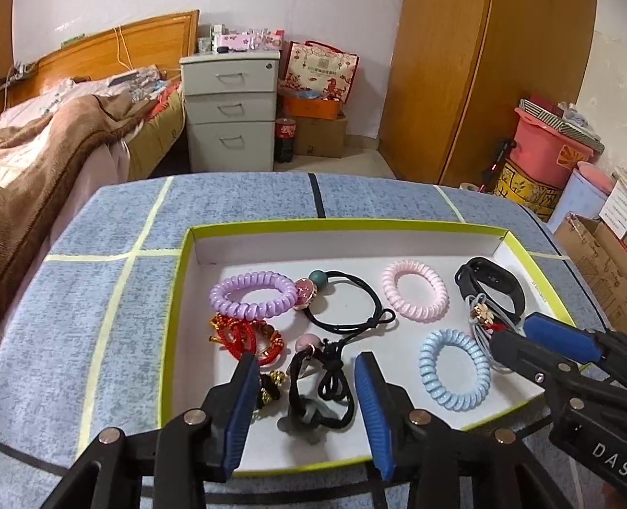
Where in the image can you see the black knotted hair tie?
(334, 386)

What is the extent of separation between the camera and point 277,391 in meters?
0.13

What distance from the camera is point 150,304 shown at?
0.17 metres

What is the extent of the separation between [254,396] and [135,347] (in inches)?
3.92

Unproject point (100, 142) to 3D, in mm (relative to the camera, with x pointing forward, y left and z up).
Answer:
(530, 495, 282)

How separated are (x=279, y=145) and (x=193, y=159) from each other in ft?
1.38

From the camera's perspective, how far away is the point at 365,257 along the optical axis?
22.6 cm

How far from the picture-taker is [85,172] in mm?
464

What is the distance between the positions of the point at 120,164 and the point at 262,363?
748 millimetres

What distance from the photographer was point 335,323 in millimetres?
178

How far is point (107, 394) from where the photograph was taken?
12.2 cm

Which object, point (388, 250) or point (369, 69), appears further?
point (369, 69)

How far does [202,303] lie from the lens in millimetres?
177

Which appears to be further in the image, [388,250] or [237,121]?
[237,121]

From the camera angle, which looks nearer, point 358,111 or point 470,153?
point 470,153

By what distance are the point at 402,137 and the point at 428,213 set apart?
120.9 cm

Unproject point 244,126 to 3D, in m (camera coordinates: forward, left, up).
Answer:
(1.154, 0.285, 0.550)

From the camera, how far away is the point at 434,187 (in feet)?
1.11
